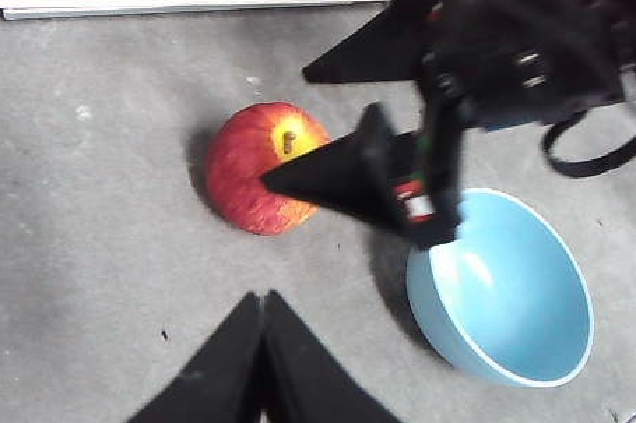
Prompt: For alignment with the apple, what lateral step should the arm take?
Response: left: 1 mm

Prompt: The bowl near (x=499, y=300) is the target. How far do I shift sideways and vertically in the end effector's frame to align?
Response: right: 157 mm, down: 169 mm

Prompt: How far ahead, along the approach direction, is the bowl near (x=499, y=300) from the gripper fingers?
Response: 260 mm

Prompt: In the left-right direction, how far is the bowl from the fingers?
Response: right: 157 mm

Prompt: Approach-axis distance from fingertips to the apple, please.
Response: 225 mm

